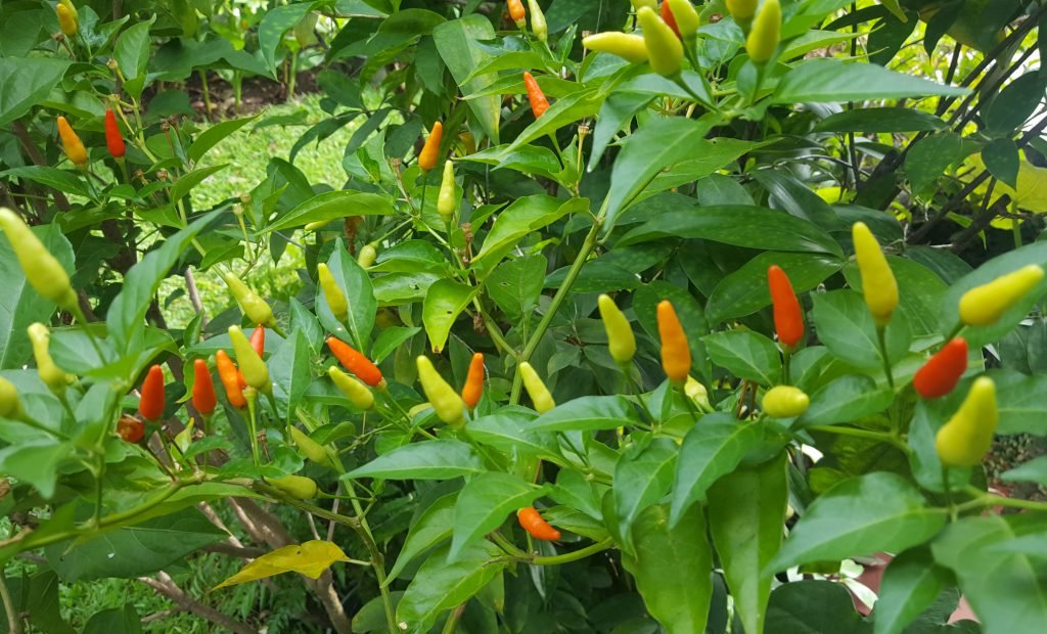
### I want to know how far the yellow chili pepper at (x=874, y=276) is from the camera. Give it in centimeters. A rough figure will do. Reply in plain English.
Relative to the camera, the yellow chili pepper at (x=874, y=276) sits at a depth of 41 cm.

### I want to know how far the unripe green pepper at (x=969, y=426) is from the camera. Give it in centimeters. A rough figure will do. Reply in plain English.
Relative to the camera, the unripe green pepper at (x=969, y=426) sits at a depth of 37 cm.

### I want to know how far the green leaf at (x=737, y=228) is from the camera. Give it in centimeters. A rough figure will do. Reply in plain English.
Relative to the camera, the green leaf at (x=737, y=228) sits at a depth of 57 cm.

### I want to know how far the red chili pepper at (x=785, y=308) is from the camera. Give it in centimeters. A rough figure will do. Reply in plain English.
Relative to the camera, the red chili pepper at (x=785, y=308) sits at a depth of 44 cm.

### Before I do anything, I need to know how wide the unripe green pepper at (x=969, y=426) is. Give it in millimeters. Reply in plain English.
The unripe green pepper at (x=969, y=426) is roughly 13 mm across.

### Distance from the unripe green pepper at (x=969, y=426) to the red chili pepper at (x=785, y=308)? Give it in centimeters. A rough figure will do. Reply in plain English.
The estimated distance from the unripe green pepper at (x=969, y=426) to the red chili pepper at (x=785, y=308) is 9 cm.

